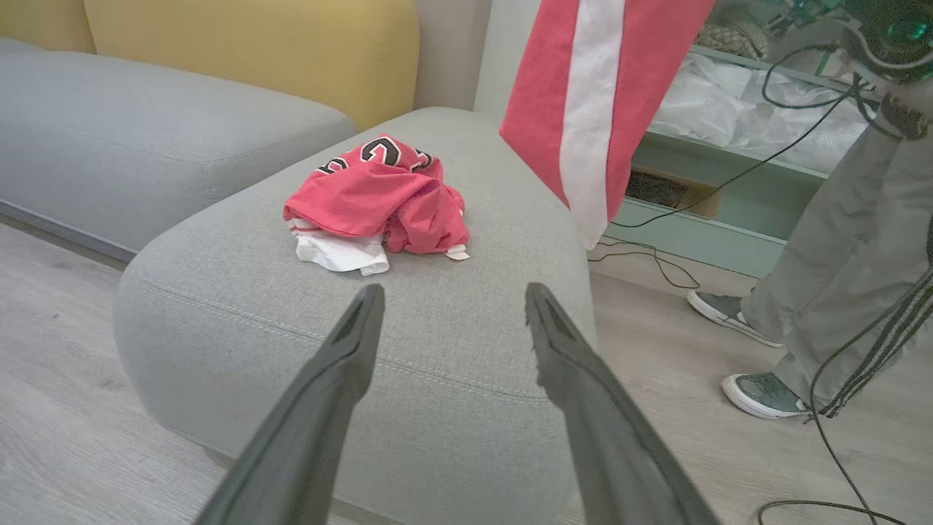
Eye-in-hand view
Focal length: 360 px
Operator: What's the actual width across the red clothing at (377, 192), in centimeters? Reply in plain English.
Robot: The red clothing at (377, 192) is roughly 10.5 centimeters across.
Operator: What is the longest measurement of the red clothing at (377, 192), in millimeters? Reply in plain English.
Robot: The estimated length of the red clothing at (377, 192) is 174 millimeters.
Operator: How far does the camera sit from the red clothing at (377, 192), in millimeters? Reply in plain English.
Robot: Along the camera's viewing axis, the red clothing at (377, 192) is 365 millimeters out.
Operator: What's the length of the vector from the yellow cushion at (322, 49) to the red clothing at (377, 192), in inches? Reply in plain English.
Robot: The segment joining the yellow cushion at (322, 49) and the red clothing at (377, 192) has a length of 34.5 inches.
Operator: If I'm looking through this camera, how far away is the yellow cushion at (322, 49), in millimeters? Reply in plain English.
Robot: Seen from the camera, the yellow cushion at (322, 49) lies at a depth of 1004 millimeters.
